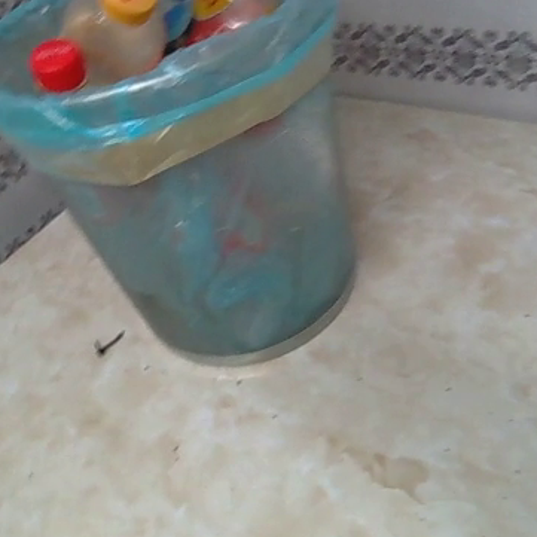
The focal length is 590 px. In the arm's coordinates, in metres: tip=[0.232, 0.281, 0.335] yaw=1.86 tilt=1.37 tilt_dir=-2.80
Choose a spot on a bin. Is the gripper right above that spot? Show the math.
Bin: at (241, 235)
Spot straight below the gripper: below the image
Gap right in the image ≈ -0.064 m
Gap up in the image ≈ 0.251 m
Image right, in the arm's axes = (cos(yaw), sin(yaw)) = (cos(1.86), sin(1.86)) = (-0.285, 0.958)
Image up, in the arm's axes = (-sin(yaw), cos(yaw)) = (-0.958, -0.285)
Move = gap right × image right + gap up × image up = -0.064 × (-0.285, 0.958) + 0.251 × (-0.958, -0.285) = (-0.222, -0.133) m
New position = tip + move = (0.232, 0.281) + (-0.222, -0.133) = (0.010, 0.148) m
Length of the move = √((-0.222)² + (-0.133)²) = 0.259 m
Lined up (within 0.02 m)? 0.259 ≥ 0.02, so no
